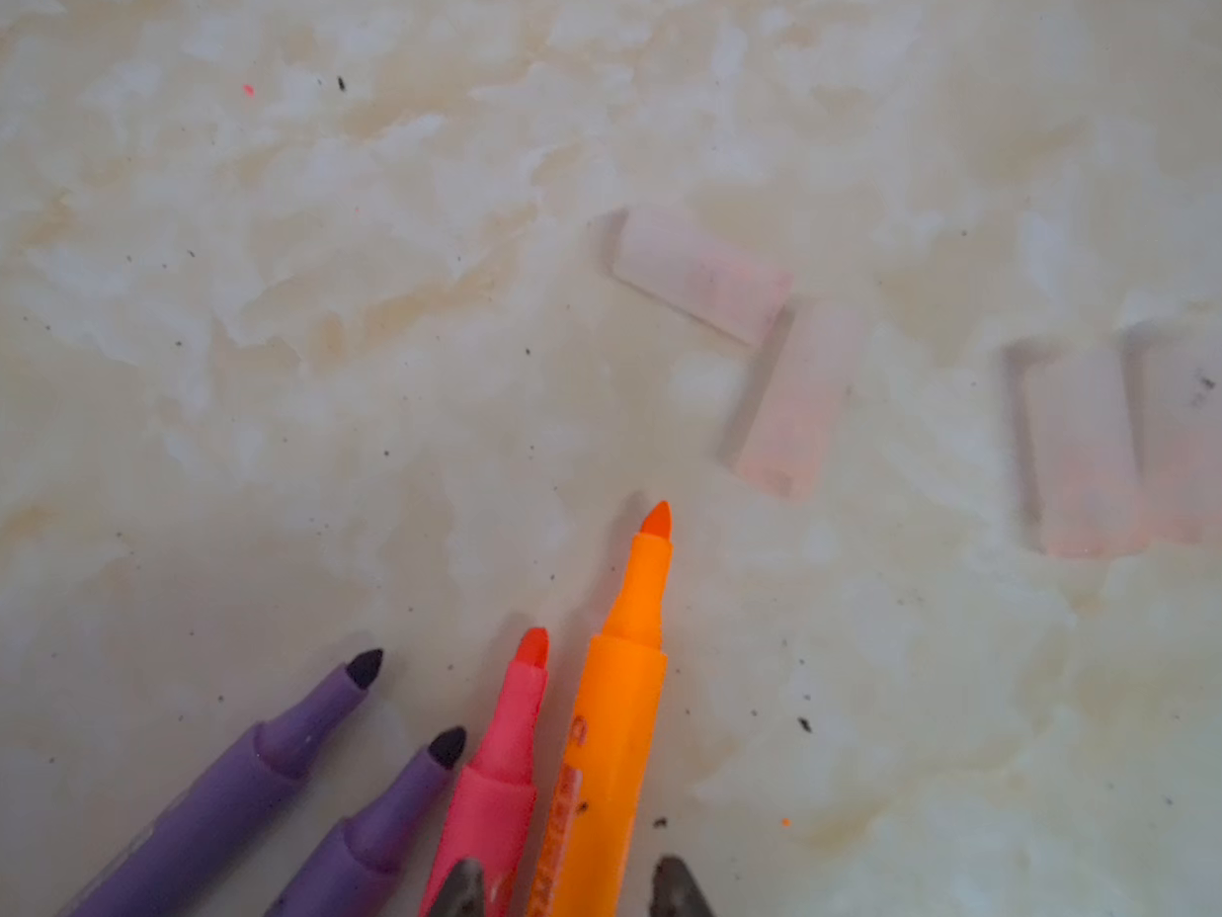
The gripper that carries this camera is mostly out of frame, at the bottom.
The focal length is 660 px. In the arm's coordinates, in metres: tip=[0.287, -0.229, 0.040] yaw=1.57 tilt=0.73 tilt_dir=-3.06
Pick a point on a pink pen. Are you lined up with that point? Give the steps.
Pink pen: pixel (493, 803)
Spot straight below the gripper: (566, 870)
Gap right in the picture ≈ -0.013 m
Gap up in the picture ≈ 0.010 m
Picture right, in the arm's axes = (cos(yaw), sin(yaw)) = (cos(1.57), sin(1.57)) = (0.001, 1.000)
Picture up, in the arm's axes = (-sin(yaw), cos(yaw)) = (-1.000, 0.001)
Move = gap right · picture right + gap up · picture up = -0.013 · (0.001, 1.000) + 0.010 · (-1.000, 0.001) = (-0.010, -0.013) m
Target = tip + move = (0.287, -0.229) + (-0.010, -0.013) = (0.277, -0.242) m
Length of the move = √((-0.010)² + (-0.013)²) = 0.016 m
Lined up (within 0.02 m)? 0.016 < 0.02, so yes
